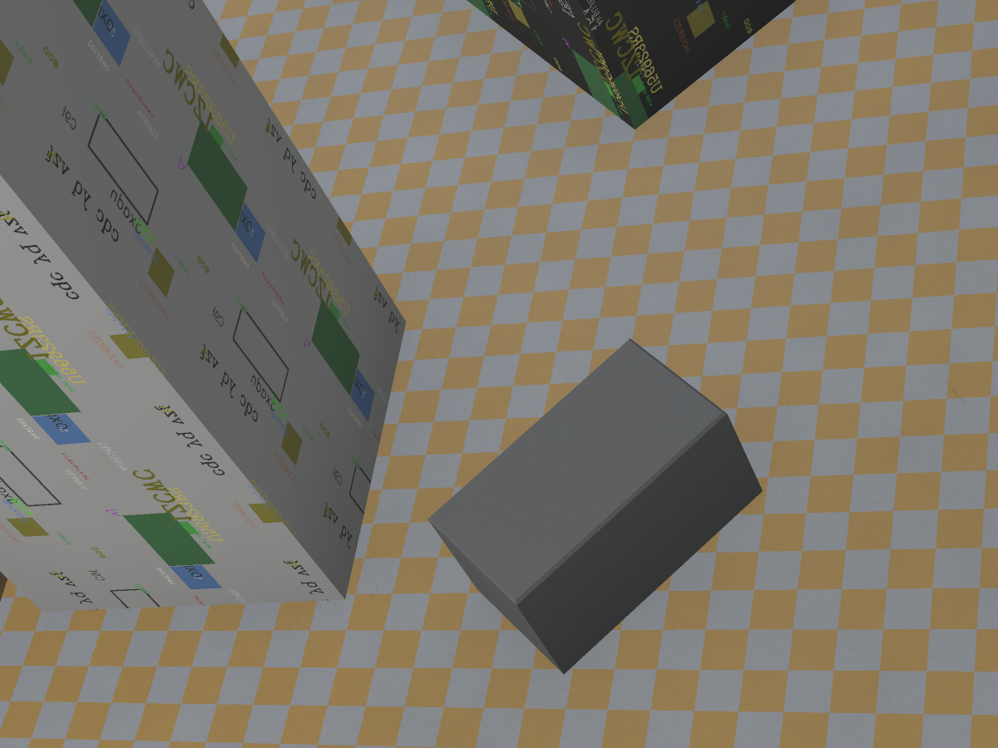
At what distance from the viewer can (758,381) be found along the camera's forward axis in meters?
0.41

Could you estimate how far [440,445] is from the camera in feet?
1.40

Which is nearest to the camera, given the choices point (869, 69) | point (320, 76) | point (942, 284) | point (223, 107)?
point (223, 107)

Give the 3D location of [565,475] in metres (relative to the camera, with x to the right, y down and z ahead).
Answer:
(0.012, 0.019, 0.376)

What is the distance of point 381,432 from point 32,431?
8.5 cm

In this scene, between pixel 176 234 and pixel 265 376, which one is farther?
pixel 265 376

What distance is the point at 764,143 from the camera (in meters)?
0.45

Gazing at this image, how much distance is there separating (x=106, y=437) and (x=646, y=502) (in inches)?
3.94

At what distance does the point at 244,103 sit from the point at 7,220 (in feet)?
0.25

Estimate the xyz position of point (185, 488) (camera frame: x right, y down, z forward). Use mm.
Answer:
(-59, 22, 383)

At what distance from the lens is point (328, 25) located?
0.52 meters

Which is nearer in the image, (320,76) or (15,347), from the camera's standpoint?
(15,347)

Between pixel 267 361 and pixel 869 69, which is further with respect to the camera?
pixel 869 69

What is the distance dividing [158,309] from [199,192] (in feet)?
0.09

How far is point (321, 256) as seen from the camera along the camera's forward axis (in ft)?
1.36

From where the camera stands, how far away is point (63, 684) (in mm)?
425

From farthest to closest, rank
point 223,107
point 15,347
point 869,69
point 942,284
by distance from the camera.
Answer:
point 869,69, point 942,284, point 223,107, point 15,347

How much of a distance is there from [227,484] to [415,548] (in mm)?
50

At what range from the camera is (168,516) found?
394mm

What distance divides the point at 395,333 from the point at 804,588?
0.379 ft

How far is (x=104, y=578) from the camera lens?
16.54 inches

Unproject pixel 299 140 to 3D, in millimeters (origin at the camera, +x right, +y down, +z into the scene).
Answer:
(-49, -58, 500)

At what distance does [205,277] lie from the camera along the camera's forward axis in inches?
14.49
